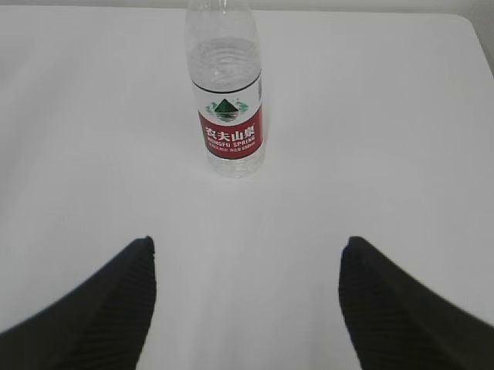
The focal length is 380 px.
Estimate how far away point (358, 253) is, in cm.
10.3
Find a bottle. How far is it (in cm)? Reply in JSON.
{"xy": [224, 61], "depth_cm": 30.5}
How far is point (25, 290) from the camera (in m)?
0.351
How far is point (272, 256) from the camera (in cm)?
35.8
